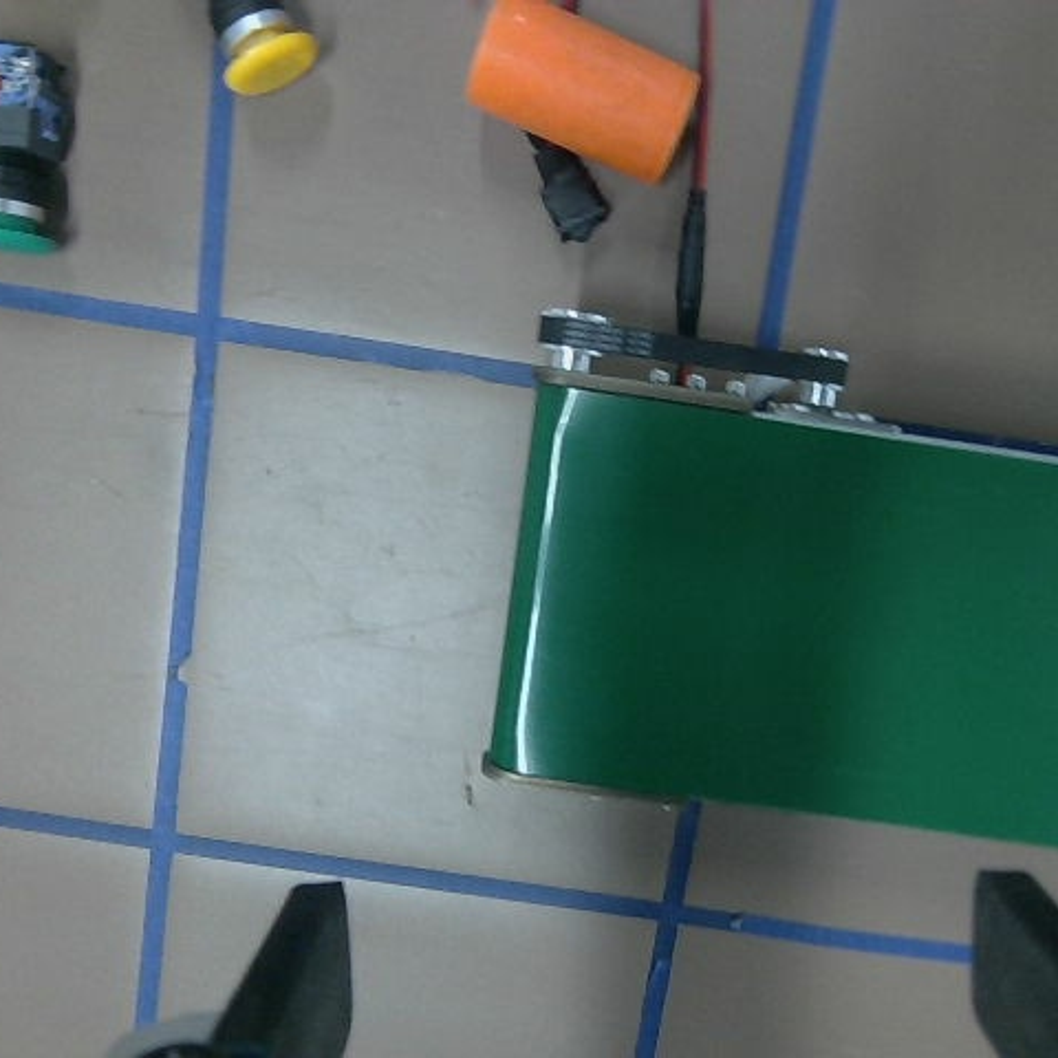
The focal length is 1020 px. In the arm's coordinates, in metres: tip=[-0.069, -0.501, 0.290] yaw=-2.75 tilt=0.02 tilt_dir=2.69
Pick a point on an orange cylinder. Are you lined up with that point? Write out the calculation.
Orange cylinder: at (554, 76)
Where the gripper would land: (601, 607)
Gap right in the image ~ -0.013 m
Gap up in the image ~ 0.198 m
Image right, in the arm's axes = (cos(yaw), sin(yaw)) = (cos(-2.75), sin(-2.75)) = (-0.924, -0.382)
Image up, in the arm's axes = (-sin(yaw), cos(yaw)) = (0.382, -0.924)
Move = gap right * image right + gap up * image up = -0.013 * (-0.924, -0.382) + 0.198 * (0.382, -0.924) = (0.088, -0.178) m
Target = tip + move = (-0.069, -0.501) + (0.088, -0.178) = (0.019, -0.679) m
Length of the move = sqrt(0.088**2 + (-0.178)**2) = 0.199 m
Lined up (within 0.02 m)? 0.199 >= 0.02, so no
